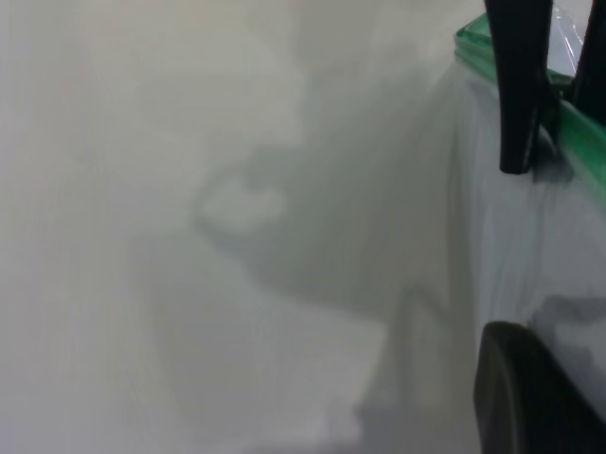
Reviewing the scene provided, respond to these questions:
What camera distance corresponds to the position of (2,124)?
0.339m

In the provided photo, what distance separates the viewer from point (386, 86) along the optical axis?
13.33 inches

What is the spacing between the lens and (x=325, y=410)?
270mm

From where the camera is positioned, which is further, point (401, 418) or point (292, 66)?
point (292, 66)

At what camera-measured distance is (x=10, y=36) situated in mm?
362

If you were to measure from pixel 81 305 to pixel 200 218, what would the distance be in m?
0.074

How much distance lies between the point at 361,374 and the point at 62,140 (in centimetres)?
21.2

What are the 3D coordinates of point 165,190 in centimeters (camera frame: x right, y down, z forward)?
(-7.9, -2.4, 32.0)

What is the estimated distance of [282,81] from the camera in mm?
343

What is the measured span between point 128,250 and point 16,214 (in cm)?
6.7

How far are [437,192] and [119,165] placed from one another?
17.7 cm

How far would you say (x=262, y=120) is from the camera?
33.4cm

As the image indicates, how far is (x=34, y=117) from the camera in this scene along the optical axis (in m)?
0.340

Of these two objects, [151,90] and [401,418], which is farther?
[151,90]

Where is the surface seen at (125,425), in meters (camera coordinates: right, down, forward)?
(-0.086, 0.090, 0.274)

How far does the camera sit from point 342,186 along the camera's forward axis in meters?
0.316

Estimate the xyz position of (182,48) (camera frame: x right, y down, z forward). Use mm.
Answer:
(-77, -113, 355)

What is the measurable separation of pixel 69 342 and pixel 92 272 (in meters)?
0.037

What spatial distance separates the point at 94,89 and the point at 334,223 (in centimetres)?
16.6

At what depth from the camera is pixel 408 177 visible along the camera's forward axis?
317 millimetres
